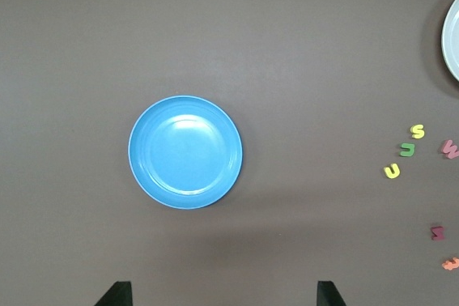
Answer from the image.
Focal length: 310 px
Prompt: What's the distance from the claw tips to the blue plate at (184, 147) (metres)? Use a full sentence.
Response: The Euclidean distance from the gripper fingertips to the blue plate is 0.420 metres.

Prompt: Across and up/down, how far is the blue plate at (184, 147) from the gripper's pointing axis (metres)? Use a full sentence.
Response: To line the gripper up with the blue plate at (184, 147) in its own frame, it should move 0.099 metres to the left and 0.066 metres up.

